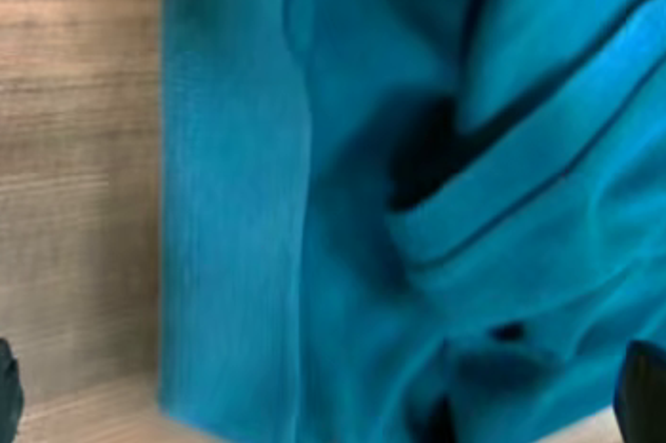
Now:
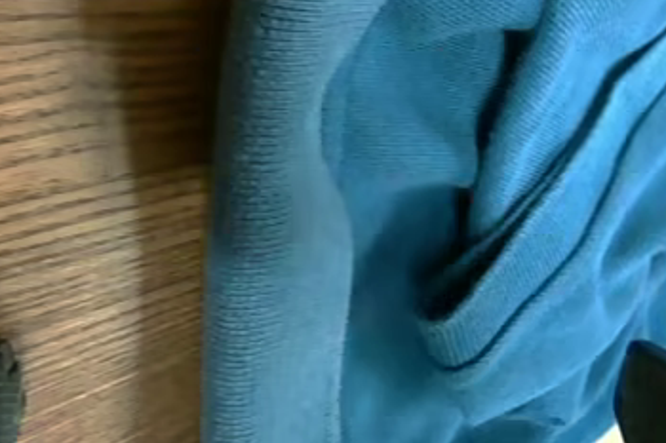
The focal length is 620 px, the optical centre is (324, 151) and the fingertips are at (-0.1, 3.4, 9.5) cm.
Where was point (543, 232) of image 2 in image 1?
[528, 145]
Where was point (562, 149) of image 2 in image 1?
[563, 68]
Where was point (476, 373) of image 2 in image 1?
[445, 276]
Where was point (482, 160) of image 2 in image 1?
[464, 64]
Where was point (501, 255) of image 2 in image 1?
[476, 159]
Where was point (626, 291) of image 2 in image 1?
[636, 230]
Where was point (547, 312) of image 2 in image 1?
[530, 230]
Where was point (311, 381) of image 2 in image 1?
[268, 250]
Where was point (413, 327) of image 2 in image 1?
[382, 222]
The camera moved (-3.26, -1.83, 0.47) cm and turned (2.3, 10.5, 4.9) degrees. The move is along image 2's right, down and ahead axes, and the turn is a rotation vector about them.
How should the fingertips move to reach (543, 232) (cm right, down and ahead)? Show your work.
In image 1: (528, 145)
Lens distortion: small
Corrected for the turn = (528, 145) rotated by (-2.3, -10.5, -4.9) degrees = (408, 158)
Disparity in x = 408 - 543 = -135 px
Pixels from centre = 408 - 324 = 84 px
Depth = (focal length × move right - pixels from centre × move ahead) / disparity = (620 × (-3.26) - 84 × 0.47) / (-135) = (-2021.2 - 39.48) / (-135) = -2060.68 / (-135) = 15.3 cm
Right of the camera = (x - centre x) × depth / focal length = (543 - 324) × 15.3 / 620 = 5.4 cm
Down from the camera = (y - centre y) × depth / focal length = (232 - 151) × 15.3 / 620 = 2.0 cm
Offset = (right, down, depth) - fingertips = (5.4, 2.0, 15.3) - (-0.1, 3.4, 9.5) = (5.5, -1.4, 5.8) cm
Would closing now pinch that exact spot? no
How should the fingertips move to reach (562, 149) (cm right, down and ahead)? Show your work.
In image 1: (563, 68)
Lens distortion: small
Corrected for the turn = (563, 68) rotated by (-2.3, -10.5, -4.9) degrees = (433, 82)
Disparity in x = 433 - 562 = -129 px
Pixels from centre = 433 - 324 = 109 px
Depth = (focal length × move right - pixels from centre × move ahead) / disparity = (620 × (-3.26) - 109 × 0.47) / (-129) = (-2021.2 - 51.23) / (-129) = -2072.43 / (-129) = 16.1 cm
Right of the camera = (x - centre x) × depth / focal length = (562 - 324) × 16.1 / 620 = 6.2 cm
Down from the camera = (y - centre y) × depth / focal length = (149 - 151) × 16.1 / 620 = -0.1 cm
Offset = (right, down, depth) - fingertips = (6.2, -0.1, 16.1) - (-0.1, 3.4, 9.5) = (6.3, -3.5, 6.6) cm
Would closing now pinch that exact spot? no
